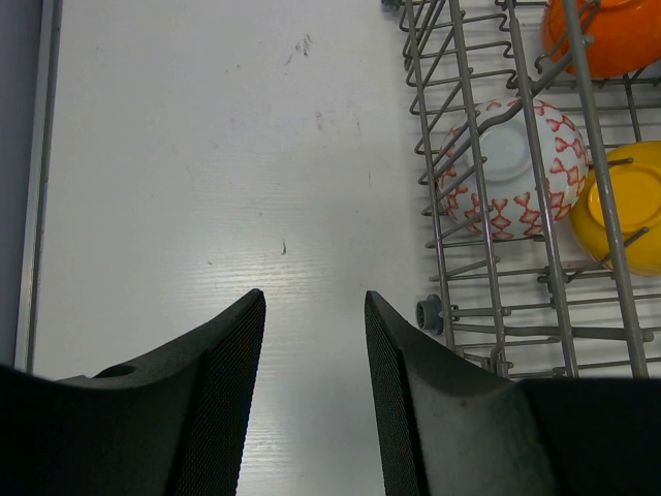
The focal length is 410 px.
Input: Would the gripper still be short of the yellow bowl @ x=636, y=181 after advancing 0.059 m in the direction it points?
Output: Yes.
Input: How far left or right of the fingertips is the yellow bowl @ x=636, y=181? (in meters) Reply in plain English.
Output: With respect to the gripper tips, the lateral displacement of the yellow bowl @ x=636, y=181 is 0.230 m right.
